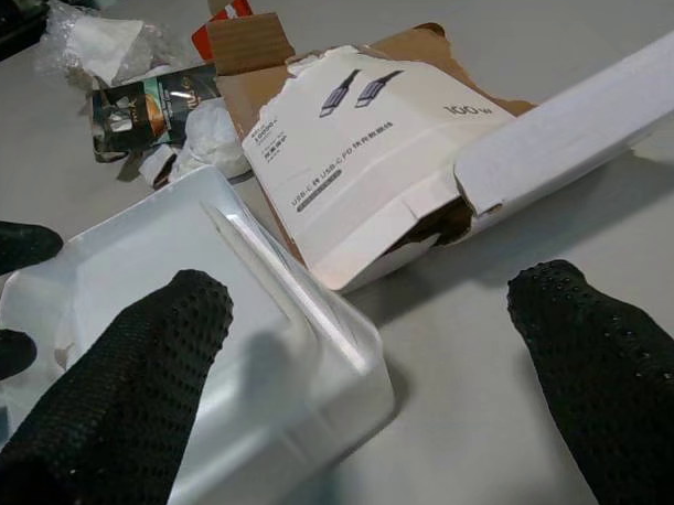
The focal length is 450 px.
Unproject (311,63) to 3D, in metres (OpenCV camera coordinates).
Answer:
(-0.013, -0.096, 0.225)

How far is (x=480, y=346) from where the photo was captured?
14.4cm

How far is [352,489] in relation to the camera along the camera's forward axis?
0.127 metres

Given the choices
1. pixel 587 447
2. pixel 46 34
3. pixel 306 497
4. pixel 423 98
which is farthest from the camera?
pixel 46 34

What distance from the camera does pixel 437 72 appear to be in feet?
0.647

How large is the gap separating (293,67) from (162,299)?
0.186m

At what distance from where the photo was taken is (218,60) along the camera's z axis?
0.256 metres

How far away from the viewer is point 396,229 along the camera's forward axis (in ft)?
0.459

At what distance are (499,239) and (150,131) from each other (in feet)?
0.703

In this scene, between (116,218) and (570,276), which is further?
(116,218)

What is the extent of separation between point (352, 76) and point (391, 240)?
0.326 feet

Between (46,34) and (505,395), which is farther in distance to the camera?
(46,34)

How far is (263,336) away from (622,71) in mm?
135

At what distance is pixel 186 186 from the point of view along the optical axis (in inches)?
8.62

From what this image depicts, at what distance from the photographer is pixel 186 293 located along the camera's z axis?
0.084 m

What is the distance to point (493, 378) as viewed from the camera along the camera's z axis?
0.135 meters

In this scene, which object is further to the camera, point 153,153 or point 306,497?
point 153,153

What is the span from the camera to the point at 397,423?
0.134m

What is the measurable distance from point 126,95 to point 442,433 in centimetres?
26.2

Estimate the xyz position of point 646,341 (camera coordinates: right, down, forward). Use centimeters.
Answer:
(4.6, 1.3, 6.5)

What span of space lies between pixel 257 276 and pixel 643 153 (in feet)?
0.519

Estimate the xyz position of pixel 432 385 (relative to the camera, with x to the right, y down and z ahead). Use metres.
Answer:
(0.030, 0.041, 0.139)

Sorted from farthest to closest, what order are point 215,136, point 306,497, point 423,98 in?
point 215,136, point 423,98, point 306,497
